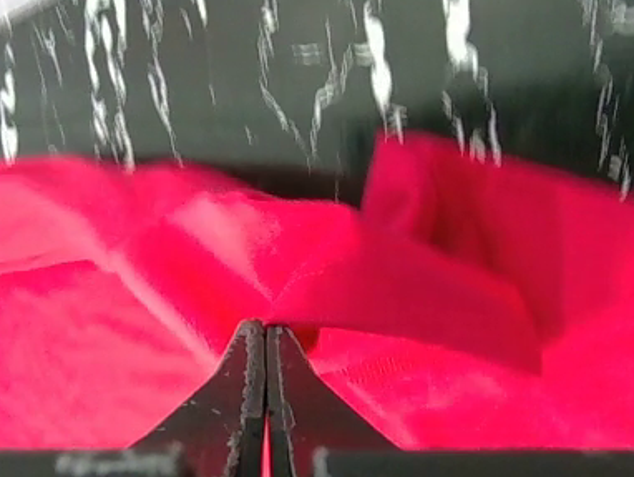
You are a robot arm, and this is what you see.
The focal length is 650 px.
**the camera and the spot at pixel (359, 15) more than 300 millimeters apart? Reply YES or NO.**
NO

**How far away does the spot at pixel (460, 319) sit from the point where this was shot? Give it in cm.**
I'd say 19.6 centimeters.

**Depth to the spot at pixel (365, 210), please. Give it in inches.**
Roughly 9.3 inches.

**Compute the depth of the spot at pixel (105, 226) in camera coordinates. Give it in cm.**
31.5 centimeters, roughly.

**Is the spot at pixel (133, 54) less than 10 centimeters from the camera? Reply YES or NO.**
NO

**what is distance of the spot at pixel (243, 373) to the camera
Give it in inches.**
It's roughly 4.3 inches from the lens.

